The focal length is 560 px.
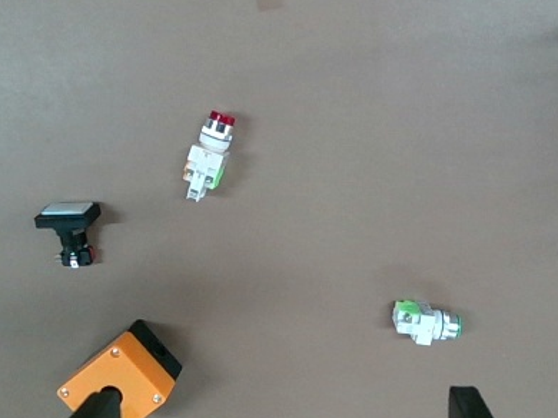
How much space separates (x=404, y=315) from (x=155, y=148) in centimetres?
28.9

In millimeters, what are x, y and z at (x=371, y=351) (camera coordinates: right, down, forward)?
(96, 147, 573)

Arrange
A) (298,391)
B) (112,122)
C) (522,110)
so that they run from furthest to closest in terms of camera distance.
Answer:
(298,391)
(112,122)
(522,110)

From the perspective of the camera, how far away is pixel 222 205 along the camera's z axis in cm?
55.1

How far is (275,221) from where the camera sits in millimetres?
551

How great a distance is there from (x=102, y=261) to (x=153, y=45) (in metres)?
0.220

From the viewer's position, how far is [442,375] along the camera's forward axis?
57.3cm

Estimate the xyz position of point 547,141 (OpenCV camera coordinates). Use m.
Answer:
(0.258, -0.065, 0.511)

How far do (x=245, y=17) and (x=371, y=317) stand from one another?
1.042 feet

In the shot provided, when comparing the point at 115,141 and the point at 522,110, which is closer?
the point at 522,110

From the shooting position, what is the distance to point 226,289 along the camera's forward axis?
571 mm

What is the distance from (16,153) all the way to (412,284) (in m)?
0.410

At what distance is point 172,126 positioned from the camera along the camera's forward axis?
538 mm

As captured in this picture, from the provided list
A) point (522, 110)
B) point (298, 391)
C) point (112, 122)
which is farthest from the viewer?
point (298, 391)

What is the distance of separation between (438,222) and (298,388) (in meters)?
0.228

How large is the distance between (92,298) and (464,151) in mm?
401

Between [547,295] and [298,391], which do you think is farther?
[298,391]

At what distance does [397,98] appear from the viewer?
1.687ft

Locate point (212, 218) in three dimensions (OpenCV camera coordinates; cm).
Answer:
(-6.4, 0.9, 55.5)

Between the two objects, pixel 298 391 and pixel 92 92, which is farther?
pixel 298 391

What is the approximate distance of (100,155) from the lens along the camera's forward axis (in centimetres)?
55.0

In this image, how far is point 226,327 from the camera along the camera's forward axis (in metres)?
0.580

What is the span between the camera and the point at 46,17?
0.525 meters
